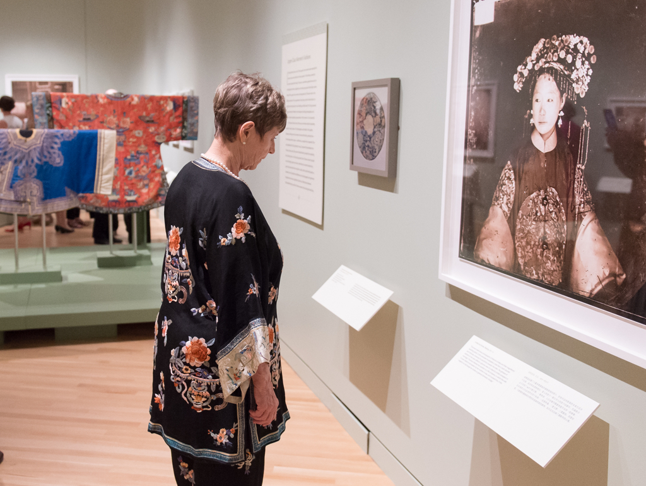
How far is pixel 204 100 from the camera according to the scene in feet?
20.4

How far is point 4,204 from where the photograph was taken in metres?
4.51

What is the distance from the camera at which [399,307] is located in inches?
104

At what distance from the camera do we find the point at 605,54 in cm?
147

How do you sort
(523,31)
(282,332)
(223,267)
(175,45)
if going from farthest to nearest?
(175,45) → (282,332) → (523,31) → (223,267)

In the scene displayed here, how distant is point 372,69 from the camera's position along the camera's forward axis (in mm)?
2766

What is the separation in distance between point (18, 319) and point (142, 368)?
1041 mm

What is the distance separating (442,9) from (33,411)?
300 centimetres

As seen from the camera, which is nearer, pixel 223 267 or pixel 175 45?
pixel 223 267

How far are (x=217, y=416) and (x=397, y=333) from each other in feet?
3.96

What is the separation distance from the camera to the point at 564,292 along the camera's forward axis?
1663mm

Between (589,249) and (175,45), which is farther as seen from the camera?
(175,45)

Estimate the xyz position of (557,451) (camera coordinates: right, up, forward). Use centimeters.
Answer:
(60, -53, 156)

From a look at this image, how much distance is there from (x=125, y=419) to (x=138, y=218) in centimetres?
413

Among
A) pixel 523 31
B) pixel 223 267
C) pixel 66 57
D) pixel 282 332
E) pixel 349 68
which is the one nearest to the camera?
pixel 223 267

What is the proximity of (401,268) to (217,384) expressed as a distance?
120 cm

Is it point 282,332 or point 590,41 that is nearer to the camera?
point 590,41

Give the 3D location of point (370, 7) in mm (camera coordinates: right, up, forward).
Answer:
(216, 1064, 2754)

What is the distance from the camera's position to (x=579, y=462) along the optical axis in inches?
66.7

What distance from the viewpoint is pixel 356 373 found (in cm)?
310

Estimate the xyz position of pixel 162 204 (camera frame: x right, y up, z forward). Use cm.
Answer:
(-138, 33, 524)

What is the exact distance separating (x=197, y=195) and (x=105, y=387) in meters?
2.71

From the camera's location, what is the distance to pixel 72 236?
8711mm
